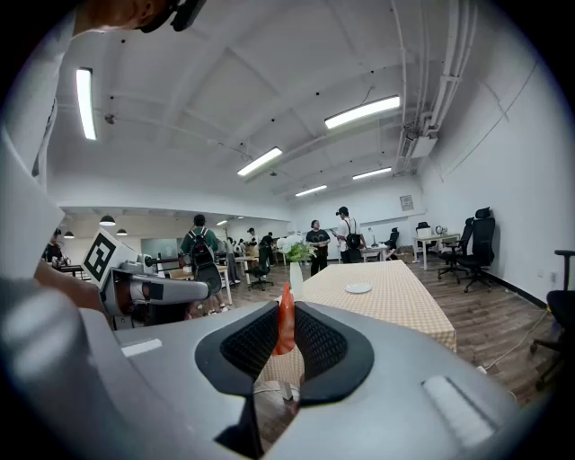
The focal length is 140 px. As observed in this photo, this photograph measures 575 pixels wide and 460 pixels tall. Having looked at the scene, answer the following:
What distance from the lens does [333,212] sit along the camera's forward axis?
5486mm

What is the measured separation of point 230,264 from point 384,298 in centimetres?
346.9

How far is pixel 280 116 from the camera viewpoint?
89.82 inches

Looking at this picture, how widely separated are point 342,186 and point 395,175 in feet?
6.83

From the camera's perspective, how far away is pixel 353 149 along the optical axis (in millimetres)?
3319

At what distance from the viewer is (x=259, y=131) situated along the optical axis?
2612 millimetres

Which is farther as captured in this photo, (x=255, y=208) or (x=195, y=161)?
(x=255, y=208)

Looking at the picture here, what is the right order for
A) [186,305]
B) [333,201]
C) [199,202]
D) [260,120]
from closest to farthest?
[186,305] < [260,120] < [199,202] < [333,201]

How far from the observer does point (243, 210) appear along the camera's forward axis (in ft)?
13.83

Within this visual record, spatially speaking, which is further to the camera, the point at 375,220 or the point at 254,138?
the point at 375,220

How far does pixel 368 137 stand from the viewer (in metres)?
2.79

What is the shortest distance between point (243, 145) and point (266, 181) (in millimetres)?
1887

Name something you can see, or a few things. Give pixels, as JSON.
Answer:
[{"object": "shrimp", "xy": [284, 317]}]

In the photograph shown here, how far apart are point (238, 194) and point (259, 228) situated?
225.9 cm

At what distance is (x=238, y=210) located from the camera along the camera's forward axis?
4.09 meters

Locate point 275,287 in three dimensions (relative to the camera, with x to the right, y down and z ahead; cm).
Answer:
(-30.4, 137.1, 317.6)

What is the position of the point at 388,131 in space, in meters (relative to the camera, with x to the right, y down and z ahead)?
(2.507, -2.502, 2.453)

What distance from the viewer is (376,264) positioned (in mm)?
1185
